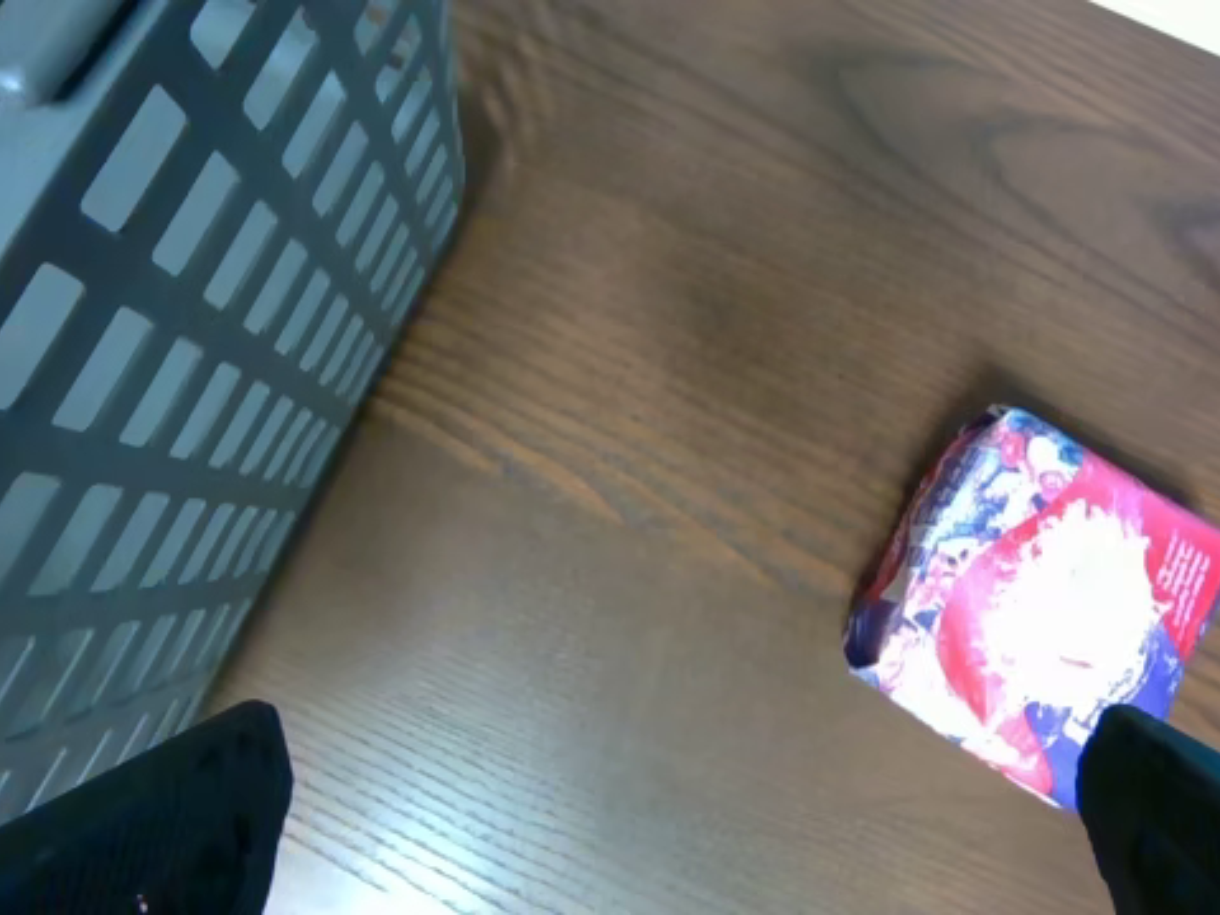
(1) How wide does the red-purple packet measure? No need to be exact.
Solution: Approx. 12 cm
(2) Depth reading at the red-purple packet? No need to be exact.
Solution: Approx. 32 cm
